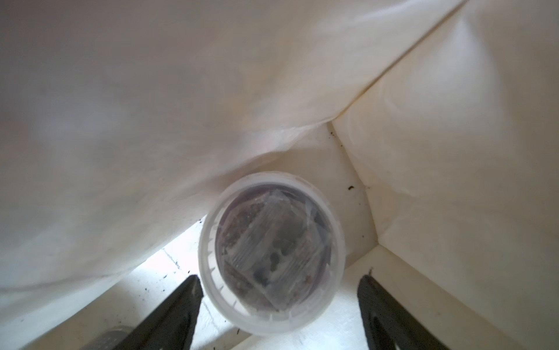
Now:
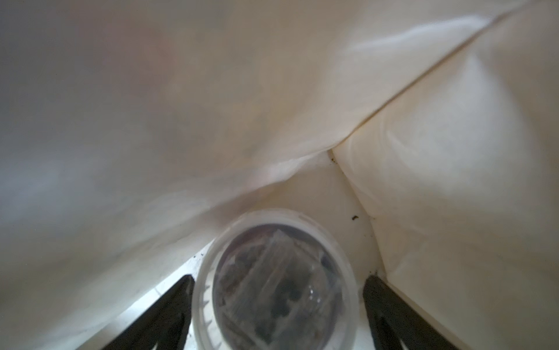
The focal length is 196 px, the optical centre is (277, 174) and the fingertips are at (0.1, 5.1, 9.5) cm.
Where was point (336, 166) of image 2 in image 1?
[335, 139]
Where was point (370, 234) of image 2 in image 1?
[364, 203]
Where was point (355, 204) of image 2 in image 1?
[351, 175]
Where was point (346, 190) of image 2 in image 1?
[344, 162]
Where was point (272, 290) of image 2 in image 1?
[269, 242]
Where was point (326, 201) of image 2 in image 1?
[325, 173]
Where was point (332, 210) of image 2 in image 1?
[330, 180]
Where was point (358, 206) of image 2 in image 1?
[354, 177]
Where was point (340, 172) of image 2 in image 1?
[339, 145]
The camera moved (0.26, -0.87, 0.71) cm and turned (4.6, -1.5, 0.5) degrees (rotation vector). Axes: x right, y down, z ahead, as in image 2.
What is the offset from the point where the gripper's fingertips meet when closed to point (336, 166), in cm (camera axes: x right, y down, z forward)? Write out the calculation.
In image 1: (335, 139)
Lens distortion: small, but non-square pixels can throw off triangulation
Estimated depth ≈ 16.1 cm
Right of the camera = (x − centre x) × depth ÷ focal length = (336 − 277) × 16.1 ÷ 196 = 4.8 cm
Down from the camera = (y − centre y) × depth ÷ focal length = (166 − 174) × 16.1 ÷ 196 = -0.7 cm
From the fingertips = (right, down, depth) − fingertips = (4.8, -0.7, 16.1) − (0.1, 5.1, 9.5) = (4.7, -5.8, 6.6) cm
Between the fingers? no
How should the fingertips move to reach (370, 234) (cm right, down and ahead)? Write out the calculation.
In image 1: (364, 203)
Lens distortion: small, but non-square pixels can throw off triangulation
Estimated depth ≈ 14.1 cm
Right of the camera ≈ 6.6 cm
Down from the camera ≈ 4.1 cm
From the fingertips = (right, down, depth) − fingertips = (6.6, 4.1, 14.1) − (0.1, 5.1, 9.5) = (6.5, -1.0, 4.6) cm
Between the fingers? no
